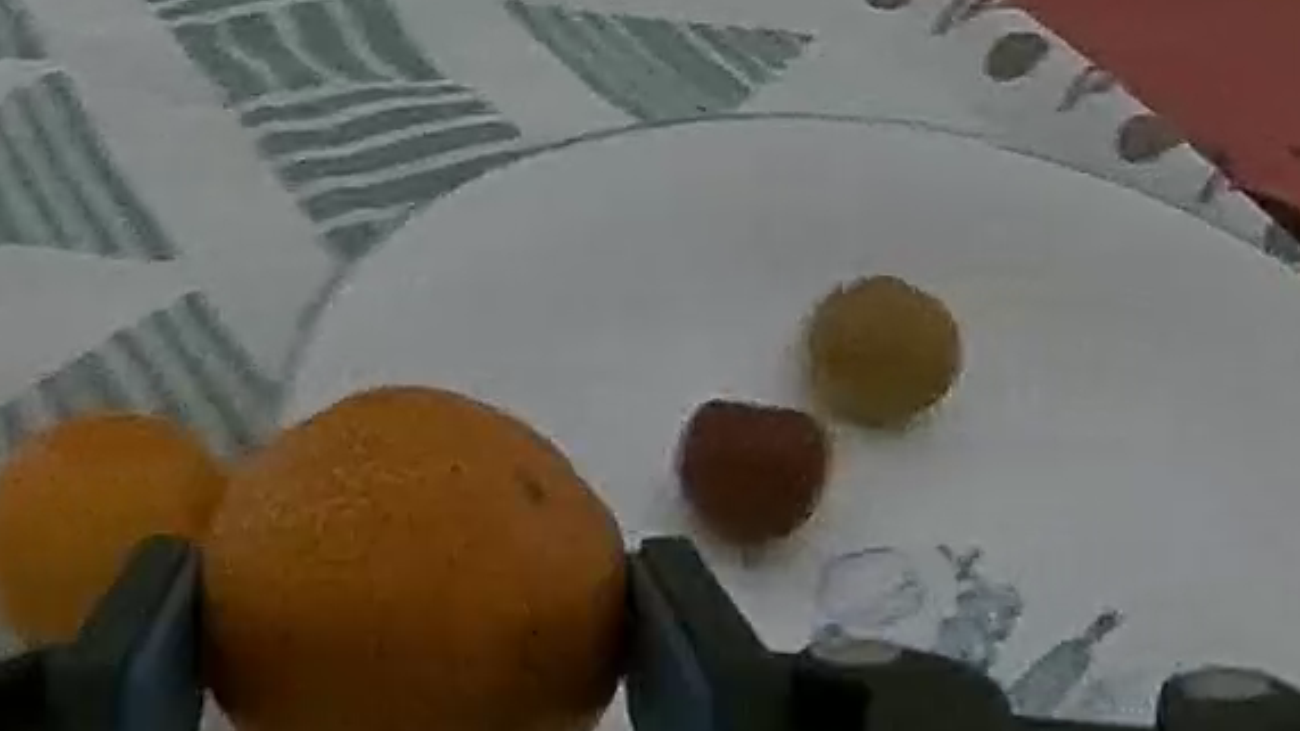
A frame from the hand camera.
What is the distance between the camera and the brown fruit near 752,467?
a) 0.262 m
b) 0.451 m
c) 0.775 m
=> a
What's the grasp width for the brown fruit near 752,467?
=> 0.024 m.
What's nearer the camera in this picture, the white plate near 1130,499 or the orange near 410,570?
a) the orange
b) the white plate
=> a
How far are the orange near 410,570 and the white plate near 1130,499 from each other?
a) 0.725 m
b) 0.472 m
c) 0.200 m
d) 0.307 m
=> c
